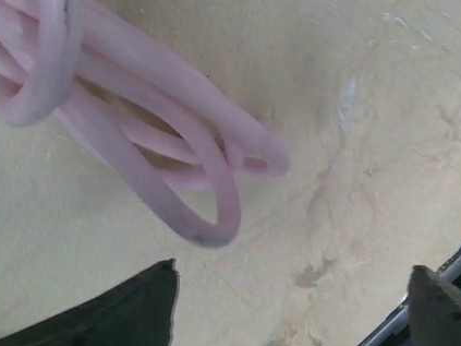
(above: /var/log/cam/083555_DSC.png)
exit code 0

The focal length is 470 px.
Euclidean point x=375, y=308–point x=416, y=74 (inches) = 5.6
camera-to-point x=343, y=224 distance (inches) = 8.2
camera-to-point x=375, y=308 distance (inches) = 10.0
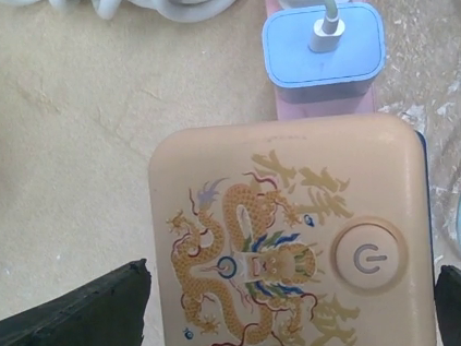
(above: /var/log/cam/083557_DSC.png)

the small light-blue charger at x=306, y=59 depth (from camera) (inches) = 6.5
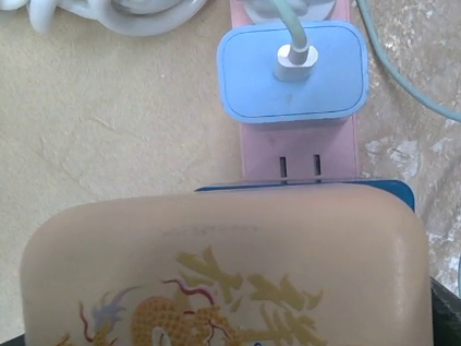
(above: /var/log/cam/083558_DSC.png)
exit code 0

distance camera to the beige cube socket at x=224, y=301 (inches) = 2.5
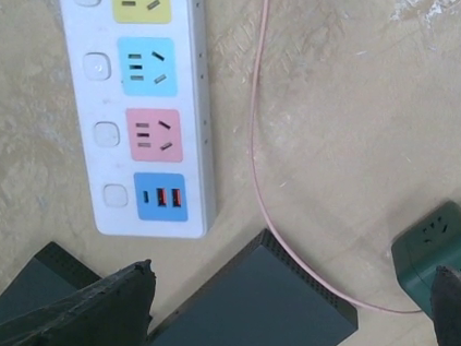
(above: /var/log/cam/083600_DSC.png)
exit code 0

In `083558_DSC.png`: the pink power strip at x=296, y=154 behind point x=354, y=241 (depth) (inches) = 4.4
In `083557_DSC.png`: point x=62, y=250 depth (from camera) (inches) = 10.2
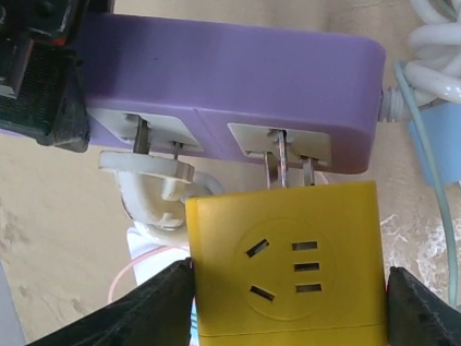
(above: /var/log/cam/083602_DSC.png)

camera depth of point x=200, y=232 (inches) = 5.3
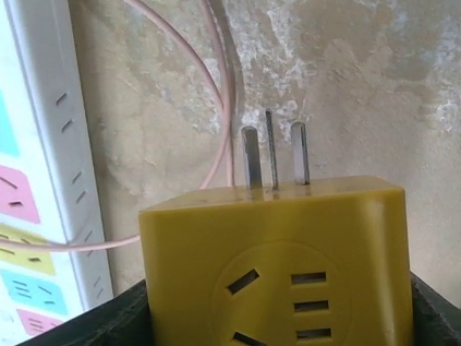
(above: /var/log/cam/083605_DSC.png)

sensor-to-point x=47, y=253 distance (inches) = 10.0
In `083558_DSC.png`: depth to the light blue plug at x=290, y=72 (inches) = 5.1
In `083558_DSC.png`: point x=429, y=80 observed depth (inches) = 7.5
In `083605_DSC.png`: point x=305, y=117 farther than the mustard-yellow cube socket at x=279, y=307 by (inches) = 3.9
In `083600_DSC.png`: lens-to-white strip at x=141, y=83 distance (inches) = 11.8
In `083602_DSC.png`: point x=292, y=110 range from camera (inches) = 5.5
